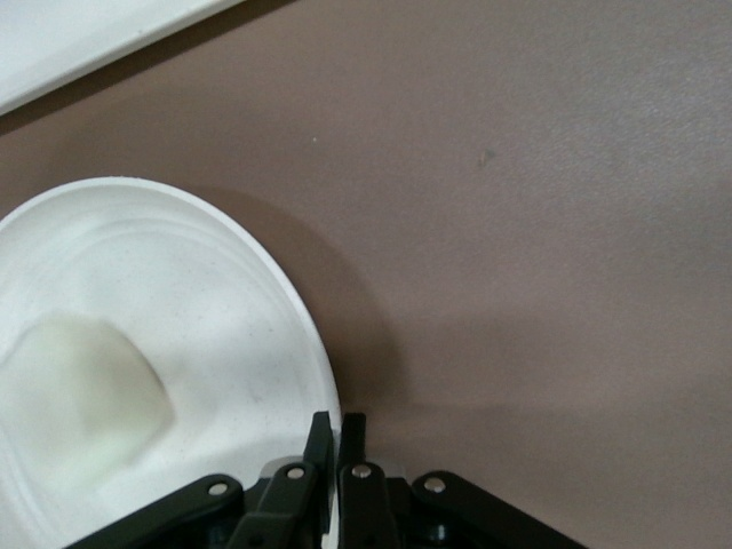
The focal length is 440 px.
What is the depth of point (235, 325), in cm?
17.6
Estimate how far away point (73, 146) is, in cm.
19.2
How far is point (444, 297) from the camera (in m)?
0.151
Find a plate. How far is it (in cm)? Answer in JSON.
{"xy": [206, 285], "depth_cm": 17.6}
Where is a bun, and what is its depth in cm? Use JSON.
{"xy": [80, 400], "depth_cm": 19.5}
